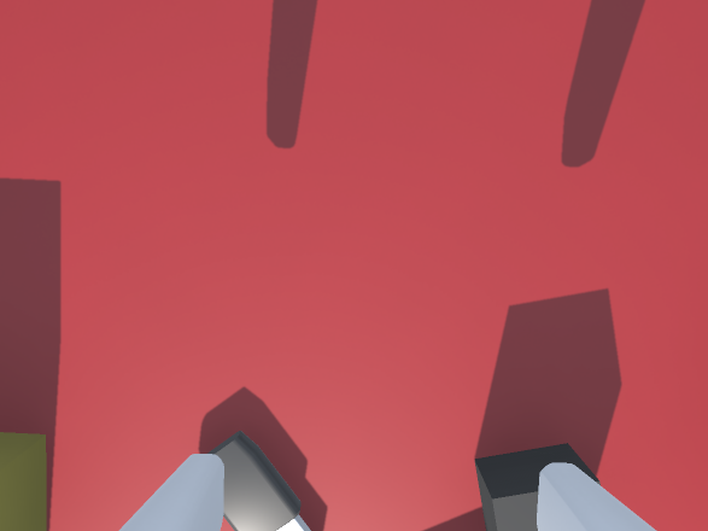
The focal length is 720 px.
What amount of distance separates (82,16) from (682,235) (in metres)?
0.158

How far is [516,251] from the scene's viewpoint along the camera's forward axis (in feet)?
0.595

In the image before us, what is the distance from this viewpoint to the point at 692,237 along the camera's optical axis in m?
0.181

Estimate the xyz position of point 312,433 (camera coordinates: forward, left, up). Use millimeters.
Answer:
(186, 11, -44)

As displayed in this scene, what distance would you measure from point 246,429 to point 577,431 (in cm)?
8.6

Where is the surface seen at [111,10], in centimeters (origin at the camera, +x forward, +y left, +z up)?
(17.5, 5.9, 6.2)

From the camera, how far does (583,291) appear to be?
0.598ft

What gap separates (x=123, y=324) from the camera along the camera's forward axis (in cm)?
18.3

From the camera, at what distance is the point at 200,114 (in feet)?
0.583

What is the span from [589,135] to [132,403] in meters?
0.134

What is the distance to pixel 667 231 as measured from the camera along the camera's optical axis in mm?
181

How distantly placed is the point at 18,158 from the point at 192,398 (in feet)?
0.245

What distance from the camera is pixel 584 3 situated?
0.175 metres

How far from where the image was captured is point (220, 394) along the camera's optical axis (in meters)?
0.185
